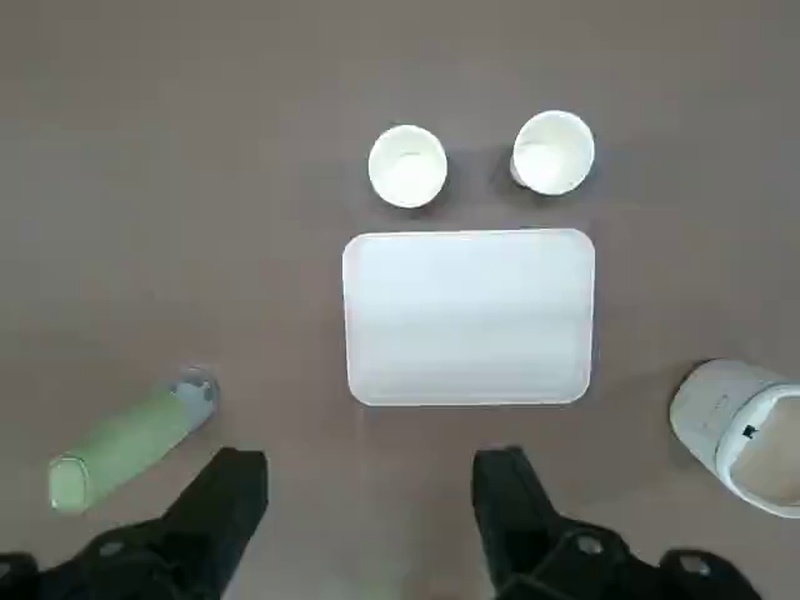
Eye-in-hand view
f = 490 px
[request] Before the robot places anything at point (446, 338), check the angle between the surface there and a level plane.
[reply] 0°
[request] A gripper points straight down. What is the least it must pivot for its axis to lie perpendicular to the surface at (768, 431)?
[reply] 25°
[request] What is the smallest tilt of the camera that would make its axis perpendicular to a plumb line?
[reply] 80°
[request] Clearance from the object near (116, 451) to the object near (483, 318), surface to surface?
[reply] 17.6 cm
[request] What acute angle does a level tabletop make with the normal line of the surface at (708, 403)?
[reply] 2°
